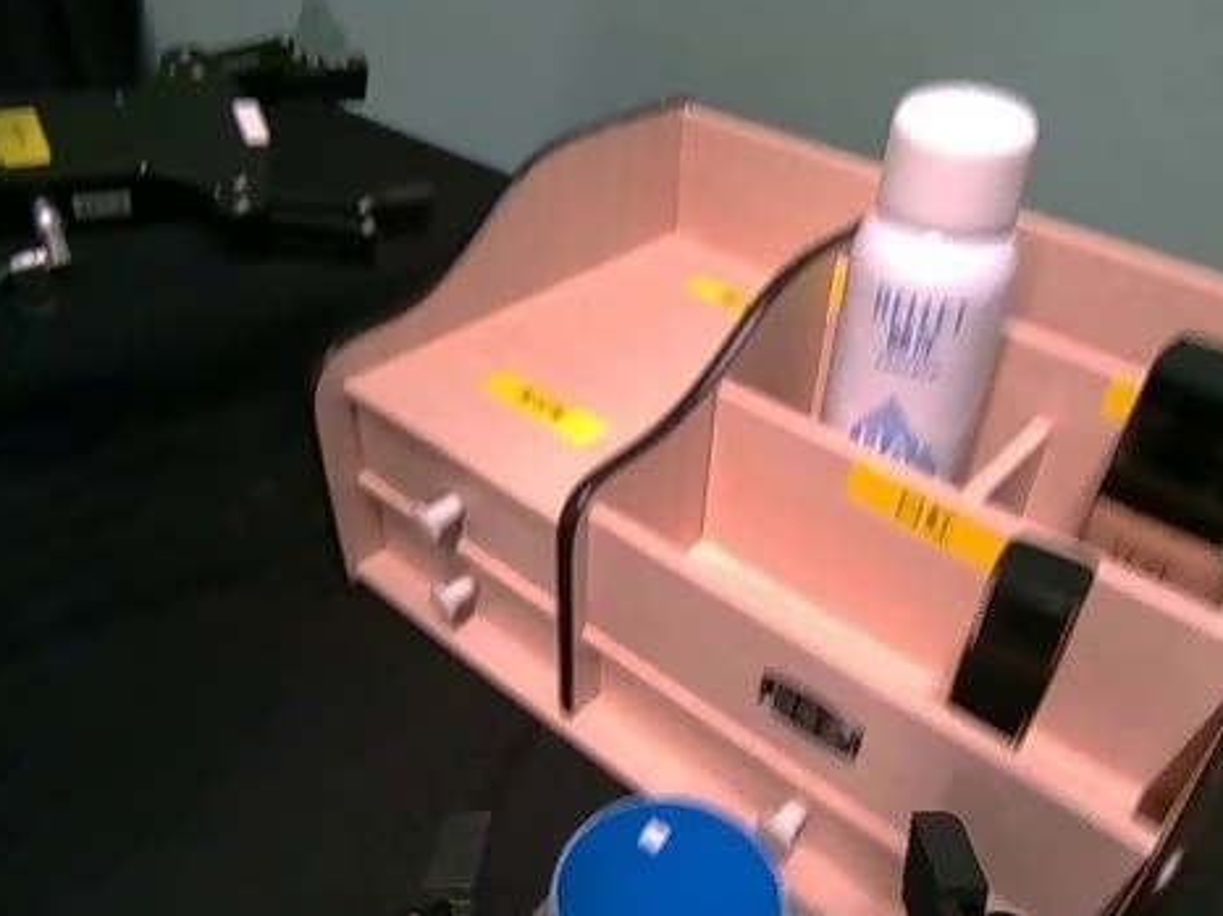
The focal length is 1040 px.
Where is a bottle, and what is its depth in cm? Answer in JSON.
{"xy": [917, 334], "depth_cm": 26.6}
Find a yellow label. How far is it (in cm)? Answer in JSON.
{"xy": [573, 423], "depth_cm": 32.8}
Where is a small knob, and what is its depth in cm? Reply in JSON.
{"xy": [452, 594], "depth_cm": 34.8}
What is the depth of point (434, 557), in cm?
36.3
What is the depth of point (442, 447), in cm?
31.6
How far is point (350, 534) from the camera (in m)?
0.37
